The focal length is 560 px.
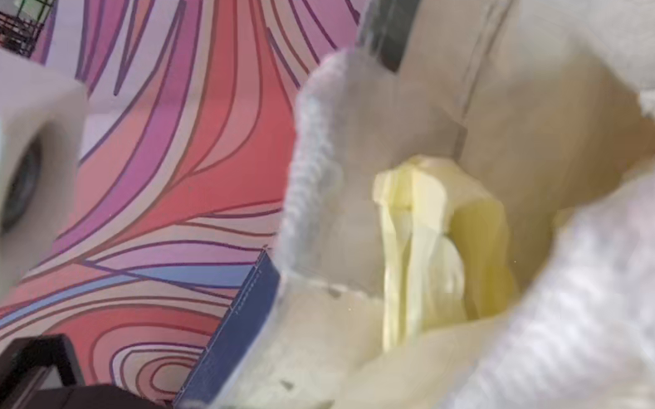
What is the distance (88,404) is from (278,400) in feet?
0.168

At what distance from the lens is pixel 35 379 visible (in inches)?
5.97

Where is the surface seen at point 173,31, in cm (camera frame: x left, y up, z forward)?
(12.2, 13.0, 49.3)

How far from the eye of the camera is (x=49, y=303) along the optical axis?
0.536 metres

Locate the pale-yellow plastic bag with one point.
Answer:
[441, 244]

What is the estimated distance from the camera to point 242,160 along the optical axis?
0.564 meters

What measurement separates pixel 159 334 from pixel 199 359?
0.048 meters

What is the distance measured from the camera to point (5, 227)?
0.092m

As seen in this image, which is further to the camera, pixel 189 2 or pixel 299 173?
pixel 189 2

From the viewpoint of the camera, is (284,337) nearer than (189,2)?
Yes

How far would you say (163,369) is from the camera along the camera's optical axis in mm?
621

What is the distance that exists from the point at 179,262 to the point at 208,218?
0.051m

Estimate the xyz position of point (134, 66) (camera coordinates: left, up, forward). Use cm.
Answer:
(15.3, 10.2, 48.9)

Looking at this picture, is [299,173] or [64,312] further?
[64,312]

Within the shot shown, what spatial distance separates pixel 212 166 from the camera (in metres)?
0.553

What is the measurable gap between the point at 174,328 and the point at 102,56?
0.875 feet

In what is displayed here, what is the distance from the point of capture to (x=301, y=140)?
0.324 feet

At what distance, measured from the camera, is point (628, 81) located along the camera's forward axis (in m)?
0.072
